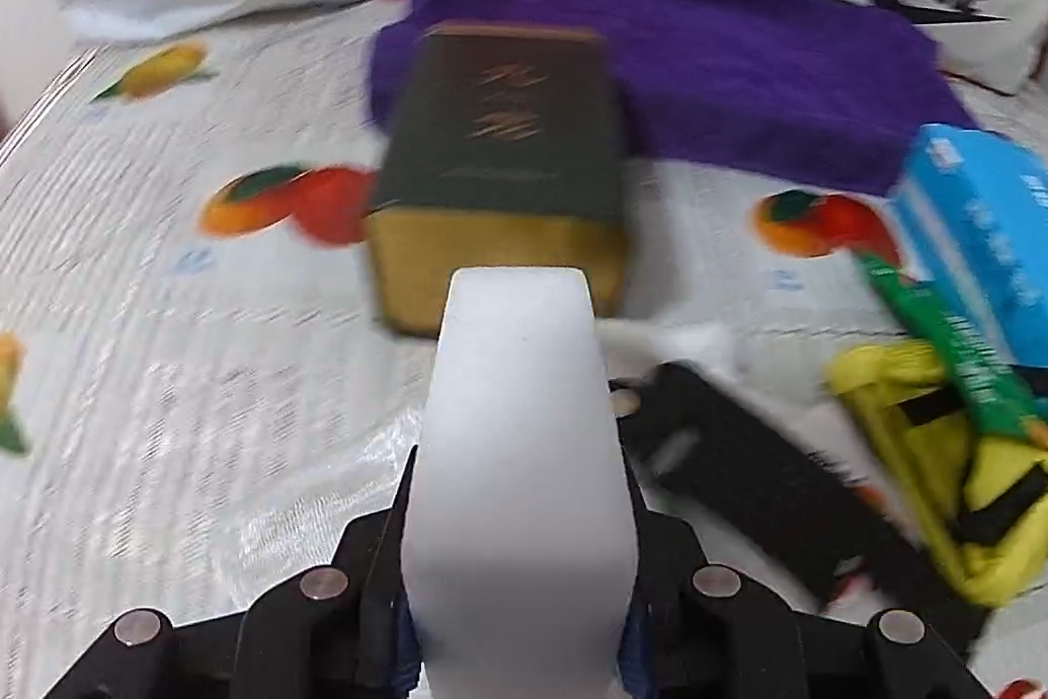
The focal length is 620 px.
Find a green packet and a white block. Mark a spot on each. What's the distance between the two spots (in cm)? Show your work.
Green packet: pixel (1001, 405), depth ≈ 15.0 cm
White block: pixel (517, 538), depth ≈ 7.4 cm
Gap in the image plane ≈ 15.3 cm
Depth gap = 15.0 - 7.4 = 7.6 cm
Distance = sqrt(gap in the image plane^2 + depth gap^2) = sqrt(15.3^2 + 7.6^2) = 17.1 cm
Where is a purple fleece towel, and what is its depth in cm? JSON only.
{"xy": [737, 71], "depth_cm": 34.8}
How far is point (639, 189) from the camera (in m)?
0.273
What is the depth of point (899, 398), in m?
0.183
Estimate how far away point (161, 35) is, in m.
0.358
